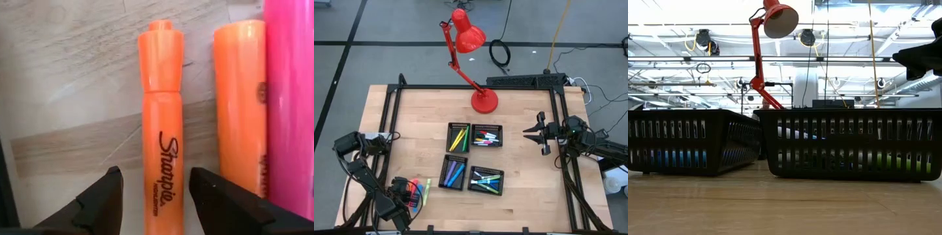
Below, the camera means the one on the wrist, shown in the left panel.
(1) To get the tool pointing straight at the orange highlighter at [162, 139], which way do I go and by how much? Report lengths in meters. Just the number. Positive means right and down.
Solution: (+0.001, -0.022)
